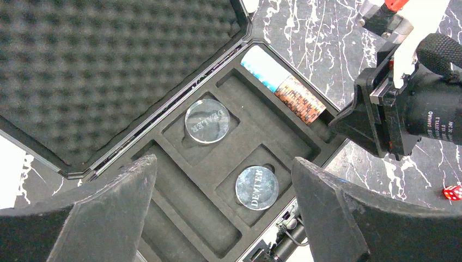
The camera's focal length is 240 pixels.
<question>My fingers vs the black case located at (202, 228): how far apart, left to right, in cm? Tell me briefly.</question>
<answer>It's 2.9 cm to the left.</answer>
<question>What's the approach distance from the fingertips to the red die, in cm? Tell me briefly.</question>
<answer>8.3 cm more.</answer>
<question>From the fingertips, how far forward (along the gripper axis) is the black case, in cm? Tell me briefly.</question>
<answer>2.0 cm along the approach axis.</answer>
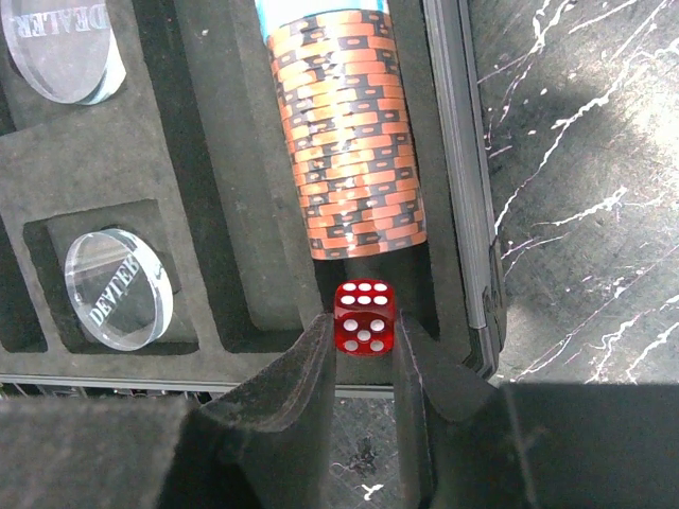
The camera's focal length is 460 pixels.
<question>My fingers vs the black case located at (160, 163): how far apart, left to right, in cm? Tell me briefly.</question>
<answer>It's 7.9 cm to the left.</answer>
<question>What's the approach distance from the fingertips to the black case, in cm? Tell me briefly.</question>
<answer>6.1 cm more.</answer>
